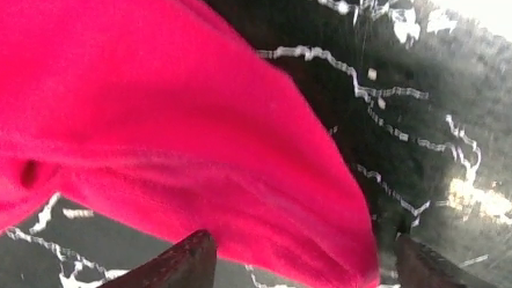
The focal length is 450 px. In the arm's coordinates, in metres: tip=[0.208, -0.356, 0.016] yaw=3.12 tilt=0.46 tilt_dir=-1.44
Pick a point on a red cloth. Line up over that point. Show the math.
Red cloth: at (99, 88)
Going straight down, the gripper lands at: (307, 244)
Offset right in the picture: about -0.052 m
Offset up in the picture: about 0.054 m
Picture right, in the arm's axes = (cos(yaw), sin(yaw)) = (cos(3.12), sin(3.12)) = (-1.000, 0.022)
Picture up, in the arm's axes = (-sin(yaw), cos(yaw)) = (-0.022, -1.000)
Move = offset right * picture right + offset up * picture up = -0.052 * (-1.000, 0.022) + 0.054 * (-0.022, -1.000) = (0.051, -0.055) m
Goal = tip + move = (0.208, -0.356) + (0.051, -0.055) = (0.259, -0.411) m
Distance to move = sqrt(0.051^2 + (-0.055)^2) = 0.075 m
Already lined up (within 0.02 m)? 0.075 >= 0.02, so no
